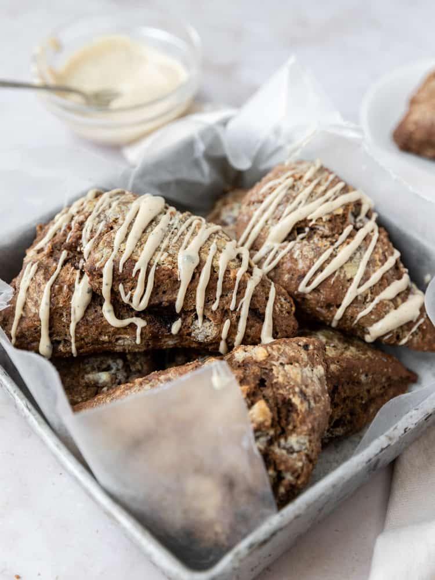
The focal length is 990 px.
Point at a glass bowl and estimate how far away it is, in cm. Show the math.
Position in the image: (128, 116)
Edge pixels: (41, 91), (200, 55)
Apparent size = √((200 − 41)² + (91 − 55)²) = 163 px
Actual size ≈ 11.3 cm
Depth = focal length × actual size ÷ apparent size = 990 × 11.3 ÷ 163 = 68.6 cm
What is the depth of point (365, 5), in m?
0.81
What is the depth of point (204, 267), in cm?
43.8
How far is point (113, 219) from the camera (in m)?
0.45
